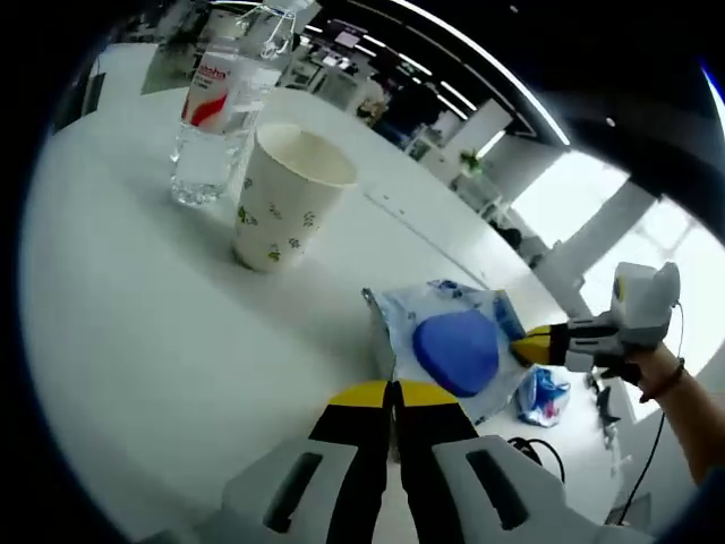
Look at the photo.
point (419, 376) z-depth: 158 mm
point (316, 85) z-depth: 1988 mm
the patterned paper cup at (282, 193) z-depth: 103 mm
